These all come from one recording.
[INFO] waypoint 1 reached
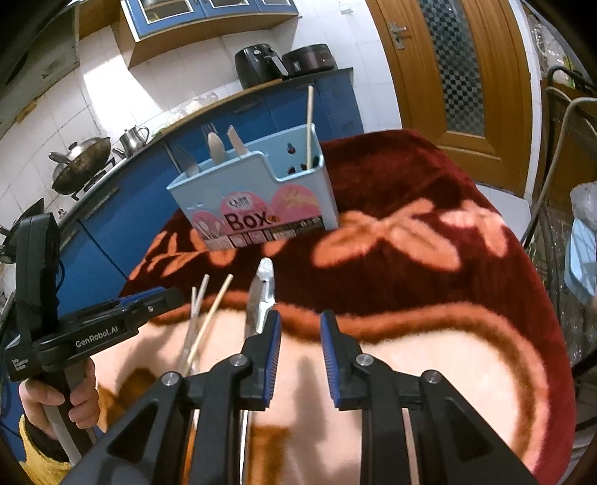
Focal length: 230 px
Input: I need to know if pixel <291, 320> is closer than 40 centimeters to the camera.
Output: Yes.
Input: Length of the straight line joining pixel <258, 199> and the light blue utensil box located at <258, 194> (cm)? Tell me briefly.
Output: 0.6 centimeters
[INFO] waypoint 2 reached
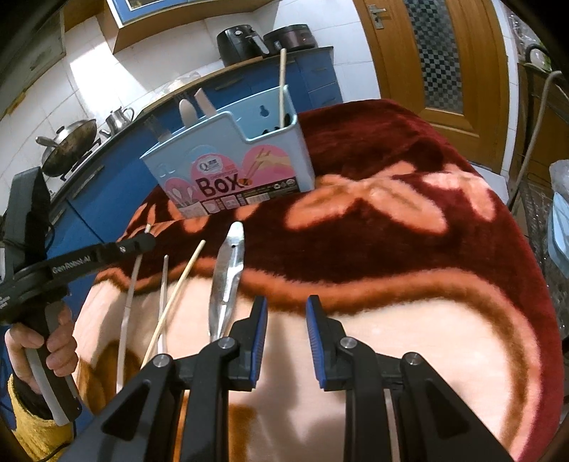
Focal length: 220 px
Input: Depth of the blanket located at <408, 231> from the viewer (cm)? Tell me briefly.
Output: 14.5 centimeters or so.
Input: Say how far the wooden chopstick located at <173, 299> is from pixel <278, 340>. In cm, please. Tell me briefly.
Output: Roughly 11.1 centimeters.
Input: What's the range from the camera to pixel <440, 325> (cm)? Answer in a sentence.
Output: The camera is 9.6 centimeters from pixel <440, 325>.
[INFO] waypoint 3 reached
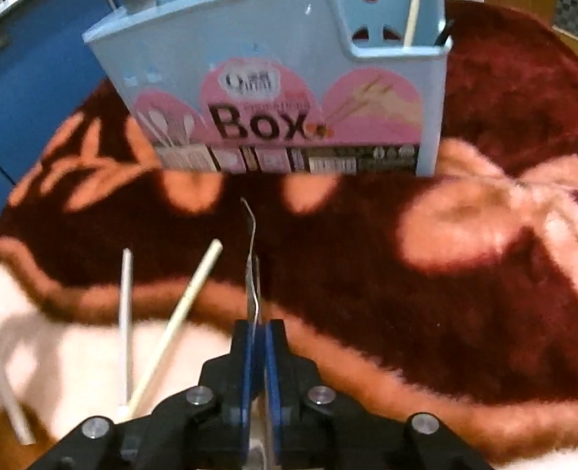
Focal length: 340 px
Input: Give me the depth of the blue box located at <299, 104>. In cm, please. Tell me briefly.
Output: Around 15.4 centimeters.
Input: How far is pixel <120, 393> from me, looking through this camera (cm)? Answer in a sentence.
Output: Pixel <120, 393> sits about 13.0 centimeters away.
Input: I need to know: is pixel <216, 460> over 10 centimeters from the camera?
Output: No.
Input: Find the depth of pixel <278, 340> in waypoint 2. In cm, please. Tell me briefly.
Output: Approximately 12.7 centimeters.
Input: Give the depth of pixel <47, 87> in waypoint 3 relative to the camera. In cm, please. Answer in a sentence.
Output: I'd say 48.7 centimeters.
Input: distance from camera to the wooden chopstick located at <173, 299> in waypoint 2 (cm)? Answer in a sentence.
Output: It's 17.7 centimeters away.
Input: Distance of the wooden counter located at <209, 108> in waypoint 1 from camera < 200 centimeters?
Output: Yes.
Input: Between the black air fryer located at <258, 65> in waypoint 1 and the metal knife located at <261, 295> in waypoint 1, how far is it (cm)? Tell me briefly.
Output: ~126.2 centimeters
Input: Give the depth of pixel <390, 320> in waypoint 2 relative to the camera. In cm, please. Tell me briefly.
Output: About 11.0 centimeters from the camera.
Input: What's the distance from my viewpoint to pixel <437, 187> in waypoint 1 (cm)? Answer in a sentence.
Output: I'd estimate 24.3 centimeters.
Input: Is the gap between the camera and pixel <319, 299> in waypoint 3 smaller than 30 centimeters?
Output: Yes.
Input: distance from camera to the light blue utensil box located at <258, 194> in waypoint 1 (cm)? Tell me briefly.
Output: About 23.2 centimeters.
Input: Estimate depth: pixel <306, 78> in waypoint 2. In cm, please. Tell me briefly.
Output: Approximately 96.6 centimeters.
